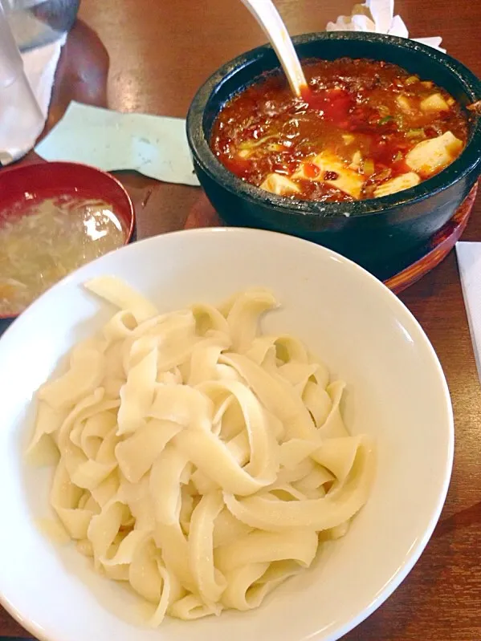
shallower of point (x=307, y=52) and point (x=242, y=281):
point (x=242, y=281)
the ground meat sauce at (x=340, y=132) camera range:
0.52m
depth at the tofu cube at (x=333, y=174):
0.49m
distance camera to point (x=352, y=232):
0.45m
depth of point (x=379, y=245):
0.47m
